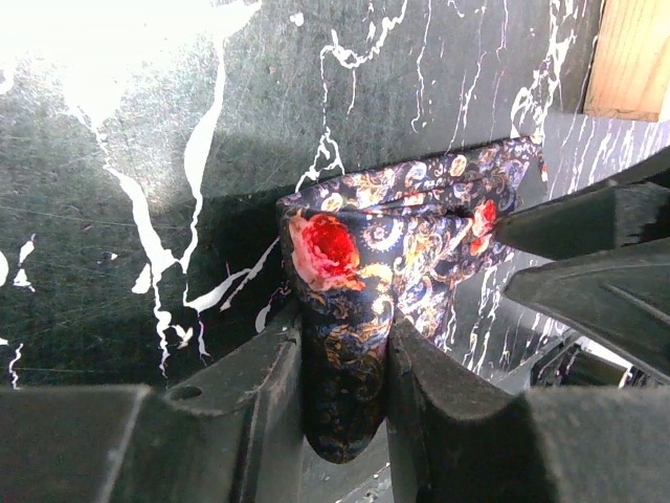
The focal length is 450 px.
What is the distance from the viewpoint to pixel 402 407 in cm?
8.0

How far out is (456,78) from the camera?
7.60 inches

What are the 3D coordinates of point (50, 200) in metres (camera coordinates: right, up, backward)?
(-0.060, 0.011, -0.097)

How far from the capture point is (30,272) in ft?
0.323

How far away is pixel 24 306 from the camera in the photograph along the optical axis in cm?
9.9

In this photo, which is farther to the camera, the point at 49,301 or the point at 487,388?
the point at 49,301

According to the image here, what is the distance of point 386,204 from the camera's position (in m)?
0.172

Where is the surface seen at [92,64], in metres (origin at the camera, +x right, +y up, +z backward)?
(-0.050, 0.039, -0.095)

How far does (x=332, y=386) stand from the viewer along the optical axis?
0.380 ft

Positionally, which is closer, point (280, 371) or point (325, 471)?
point (280, 371)

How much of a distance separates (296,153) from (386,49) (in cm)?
5.2

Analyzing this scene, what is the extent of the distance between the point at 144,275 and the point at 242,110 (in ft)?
0.165

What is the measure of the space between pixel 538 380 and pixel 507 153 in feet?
0.946

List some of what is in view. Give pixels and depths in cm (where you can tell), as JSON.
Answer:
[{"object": "black marbled table", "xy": [72, 346], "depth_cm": 10.9}, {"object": "tie", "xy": [387, 237]}]

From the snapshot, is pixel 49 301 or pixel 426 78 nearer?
pixel 49 301

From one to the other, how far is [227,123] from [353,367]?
7.2 cm

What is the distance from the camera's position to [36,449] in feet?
0.102

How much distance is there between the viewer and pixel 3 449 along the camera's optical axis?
3.1 cm
